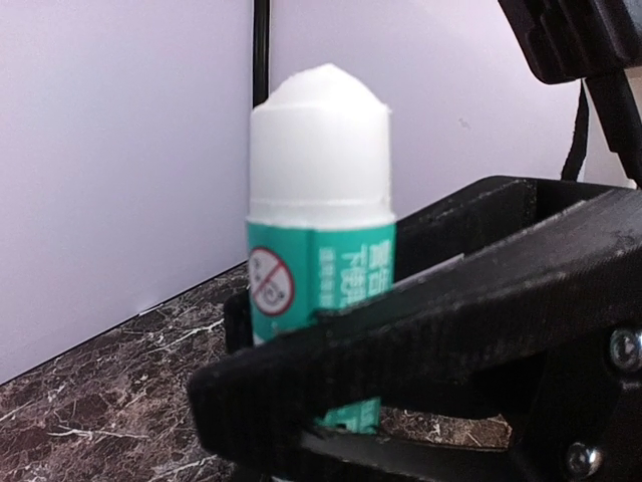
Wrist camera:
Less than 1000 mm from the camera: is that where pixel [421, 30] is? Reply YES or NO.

YES

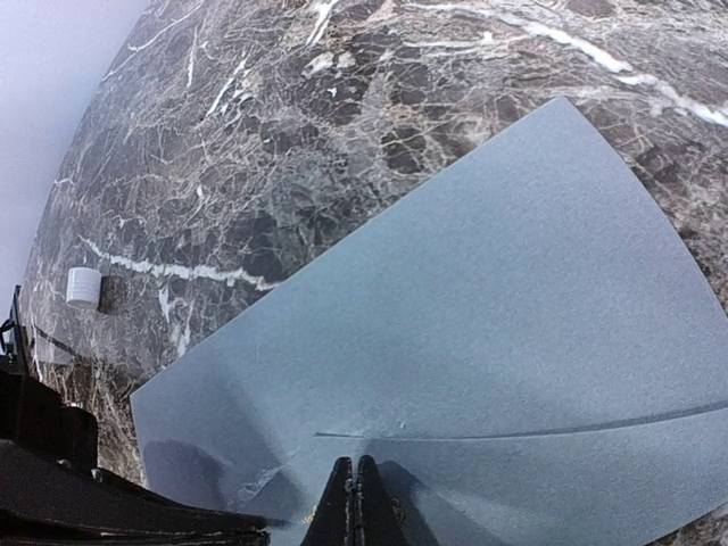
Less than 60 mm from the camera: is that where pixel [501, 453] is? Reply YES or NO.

NO

